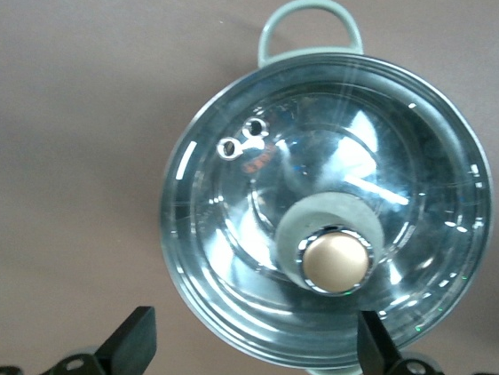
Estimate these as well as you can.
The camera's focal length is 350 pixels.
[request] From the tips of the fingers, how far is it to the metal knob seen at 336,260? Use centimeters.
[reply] Roughly 5.6 centimeters.
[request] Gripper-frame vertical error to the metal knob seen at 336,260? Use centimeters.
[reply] 2.5 centimeters up.
